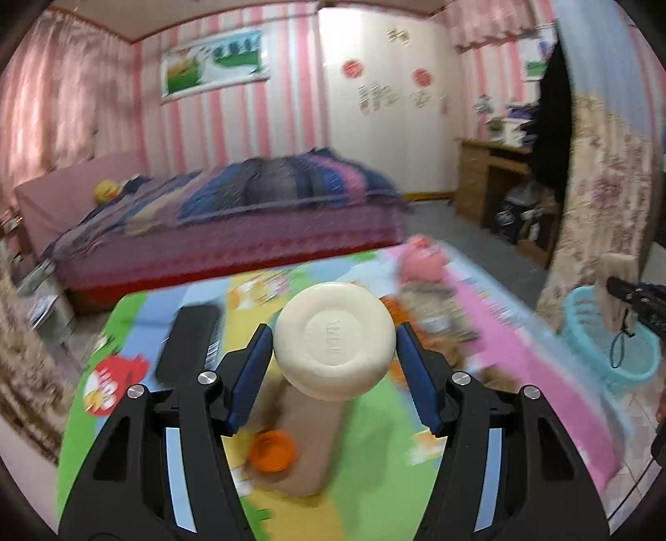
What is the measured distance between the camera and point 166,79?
1929 millimetres

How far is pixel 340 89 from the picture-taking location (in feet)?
6.546

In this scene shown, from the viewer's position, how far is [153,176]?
96.38 inches

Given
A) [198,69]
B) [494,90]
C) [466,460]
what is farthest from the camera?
[198,69]

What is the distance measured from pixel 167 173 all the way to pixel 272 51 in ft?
6.205

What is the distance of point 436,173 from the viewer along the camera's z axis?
2.543 meters

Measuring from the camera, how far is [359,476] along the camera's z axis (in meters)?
0.164

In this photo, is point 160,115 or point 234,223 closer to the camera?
point 234,223

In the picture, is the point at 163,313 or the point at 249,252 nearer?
the point at 163,313

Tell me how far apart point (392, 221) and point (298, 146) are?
2097 millimetres

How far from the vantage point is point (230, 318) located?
0.360 m

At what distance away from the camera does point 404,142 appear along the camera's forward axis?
2336mm

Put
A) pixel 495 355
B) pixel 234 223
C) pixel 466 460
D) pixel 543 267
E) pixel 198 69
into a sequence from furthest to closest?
pixel 198 69 > pixel 543 267 > pixel 234 223 > pixel 495 355 > pixel 466 460

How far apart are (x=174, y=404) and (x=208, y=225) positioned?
1.079 m

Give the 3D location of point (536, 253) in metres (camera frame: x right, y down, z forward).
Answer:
(1.379, -0.078, 1.341)

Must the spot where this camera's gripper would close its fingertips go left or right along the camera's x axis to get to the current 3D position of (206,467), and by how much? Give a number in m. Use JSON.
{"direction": "left", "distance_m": 0.028}

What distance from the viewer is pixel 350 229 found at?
3.714 feet

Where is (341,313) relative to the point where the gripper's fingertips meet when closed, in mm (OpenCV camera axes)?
(4, -12, -13)

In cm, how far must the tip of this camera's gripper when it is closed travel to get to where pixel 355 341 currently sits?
2.4

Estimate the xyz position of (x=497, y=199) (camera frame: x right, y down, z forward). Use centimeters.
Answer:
(132.5, -52.3, 172.8)

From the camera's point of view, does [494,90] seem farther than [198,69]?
No

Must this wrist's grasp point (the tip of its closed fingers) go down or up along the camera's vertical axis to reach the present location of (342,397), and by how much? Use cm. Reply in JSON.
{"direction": "down", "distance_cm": 2.4}

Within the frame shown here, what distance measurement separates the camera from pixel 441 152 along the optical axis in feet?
8.003

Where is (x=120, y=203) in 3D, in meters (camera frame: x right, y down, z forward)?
(-1.628, -0.467, 1.427)

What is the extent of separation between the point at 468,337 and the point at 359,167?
117.8 cm

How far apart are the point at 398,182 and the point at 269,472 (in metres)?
2.679

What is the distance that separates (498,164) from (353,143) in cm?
133.3
